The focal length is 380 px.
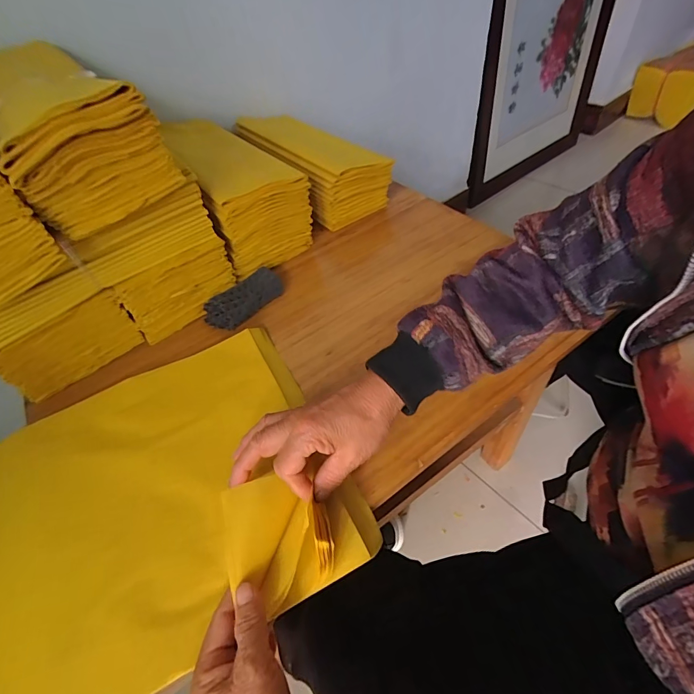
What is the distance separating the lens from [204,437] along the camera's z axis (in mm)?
395

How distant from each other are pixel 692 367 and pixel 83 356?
0.579m

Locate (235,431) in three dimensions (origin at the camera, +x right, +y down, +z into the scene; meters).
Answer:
(-0.116, 0.088, 0.398)

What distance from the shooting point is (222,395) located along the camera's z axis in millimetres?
428

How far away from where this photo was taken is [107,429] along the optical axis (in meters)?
0.405

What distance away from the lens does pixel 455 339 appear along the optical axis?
1.017 ft

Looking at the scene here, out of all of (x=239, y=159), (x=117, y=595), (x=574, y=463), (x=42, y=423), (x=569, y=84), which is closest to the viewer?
(x=117, y=595)

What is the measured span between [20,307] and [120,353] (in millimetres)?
116

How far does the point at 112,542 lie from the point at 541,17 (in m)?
1.749

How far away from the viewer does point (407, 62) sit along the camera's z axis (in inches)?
35.58

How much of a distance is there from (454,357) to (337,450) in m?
0.121

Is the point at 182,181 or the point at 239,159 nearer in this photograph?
the point at 182,181

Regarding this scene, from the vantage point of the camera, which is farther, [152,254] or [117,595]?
[152,254]

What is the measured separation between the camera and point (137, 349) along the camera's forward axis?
1.641 ft

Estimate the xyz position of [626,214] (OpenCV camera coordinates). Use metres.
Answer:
(0.186, -0.088, 0.255)

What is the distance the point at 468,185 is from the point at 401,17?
65.0 centimetres

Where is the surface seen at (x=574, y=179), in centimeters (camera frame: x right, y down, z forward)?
(106.4, -78.5, 179.3)

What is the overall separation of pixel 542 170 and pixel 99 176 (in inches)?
70.58

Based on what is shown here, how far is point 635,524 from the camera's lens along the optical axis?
27.8 centimetres

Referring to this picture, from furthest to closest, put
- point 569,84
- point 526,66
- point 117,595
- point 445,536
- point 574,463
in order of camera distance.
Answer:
point 569,84
point 526,66
point 445,536
point 574,463
point 117,595

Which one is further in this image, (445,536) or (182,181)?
(445,536)

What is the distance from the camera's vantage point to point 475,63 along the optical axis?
1079mm

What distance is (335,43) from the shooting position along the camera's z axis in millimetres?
634
